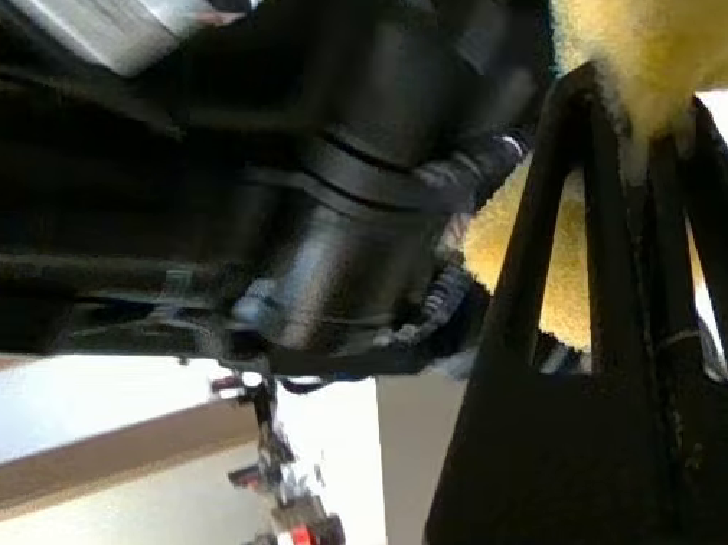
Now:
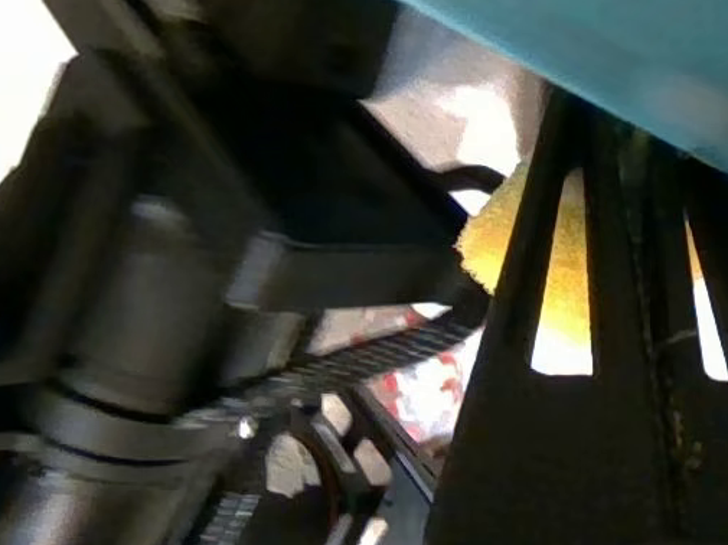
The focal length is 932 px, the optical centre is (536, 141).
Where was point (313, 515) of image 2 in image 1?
hidden
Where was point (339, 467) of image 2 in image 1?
hidden
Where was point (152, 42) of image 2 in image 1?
out of view
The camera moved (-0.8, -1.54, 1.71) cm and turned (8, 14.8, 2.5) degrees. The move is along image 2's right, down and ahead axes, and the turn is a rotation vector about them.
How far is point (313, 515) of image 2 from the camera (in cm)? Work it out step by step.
Match in image 1: hidden, so can't triangulate
Estimated depth ≈ 54.0 cm
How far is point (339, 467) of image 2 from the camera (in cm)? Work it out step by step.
Match in image 1: hidden, so can't triangulate
Estimated depth ≈ 56.2 cm
